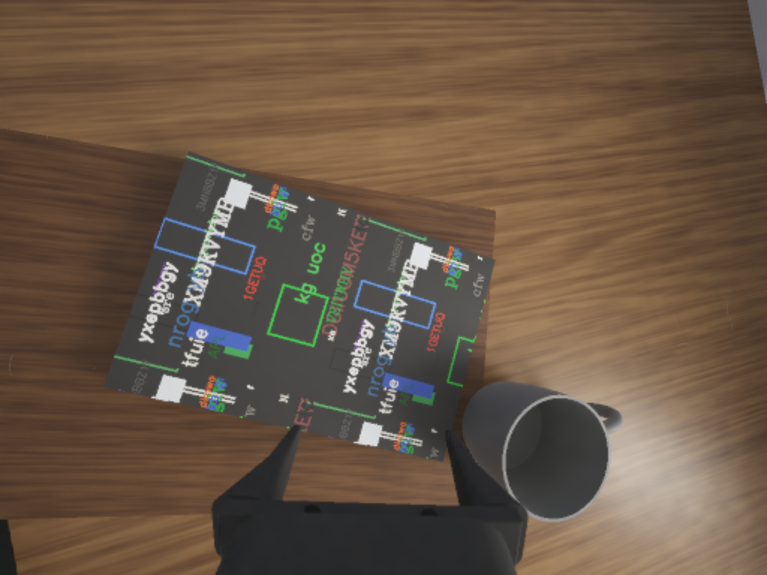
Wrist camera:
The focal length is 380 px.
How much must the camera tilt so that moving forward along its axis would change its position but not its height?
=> 77°
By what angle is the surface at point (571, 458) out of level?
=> 87°
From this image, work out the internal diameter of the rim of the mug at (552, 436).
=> 0.081 metres
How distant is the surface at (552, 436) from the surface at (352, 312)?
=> 0.203 metres
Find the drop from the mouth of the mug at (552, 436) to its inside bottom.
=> 0.068 metres
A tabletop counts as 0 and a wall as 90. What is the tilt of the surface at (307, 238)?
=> 0°
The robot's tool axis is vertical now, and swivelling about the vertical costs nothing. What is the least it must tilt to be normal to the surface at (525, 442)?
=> 0°
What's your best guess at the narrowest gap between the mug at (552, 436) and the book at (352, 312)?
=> 0.015 metres
